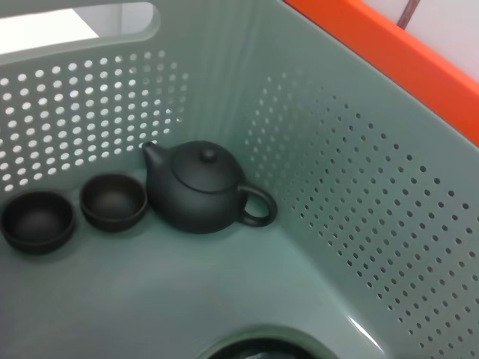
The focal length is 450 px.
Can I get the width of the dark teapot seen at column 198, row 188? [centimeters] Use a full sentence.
To fit around the dark teapot seen at column 198, row 188, the fingers should spread 8.4 cm.
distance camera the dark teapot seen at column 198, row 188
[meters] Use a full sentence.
Measured from the camera, the dark teapot seen at column 198, row 188 is 0.333 m away.
